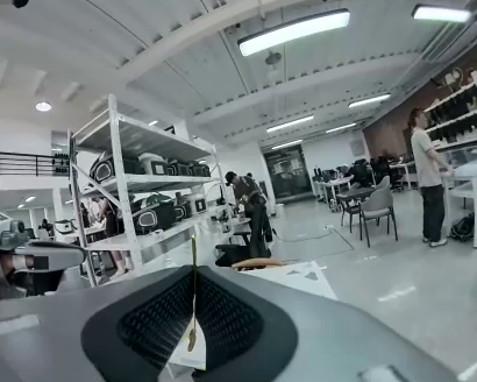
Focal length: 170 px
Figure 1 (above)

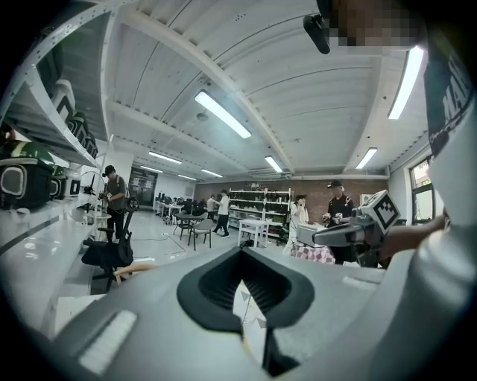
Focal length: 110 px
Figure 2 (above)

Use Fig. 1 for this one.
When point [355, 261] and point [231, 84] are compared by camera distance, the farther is point [231, 84].
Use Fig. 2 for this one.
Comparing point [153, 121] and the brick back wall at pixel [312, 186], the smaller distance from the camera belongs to point [153, 121].
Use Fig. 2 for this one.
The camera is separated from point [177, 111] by 1.85 meters.
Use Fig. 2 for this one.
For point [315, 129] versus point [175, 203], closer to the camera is point [315, 129].
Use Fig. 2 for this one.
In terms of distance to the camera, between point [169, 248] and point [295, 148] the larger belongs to point [295, 148].
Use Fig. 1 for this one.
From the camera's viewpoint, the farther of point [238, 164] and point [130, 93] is point [238, 164].
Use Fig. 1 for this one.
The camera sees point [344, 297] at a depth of 1.49 meters.
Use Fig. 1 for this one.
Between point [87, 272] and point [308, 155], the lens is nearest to point [87, 272].
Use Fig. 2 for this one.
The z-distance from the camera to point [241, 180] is 5.26 meters.
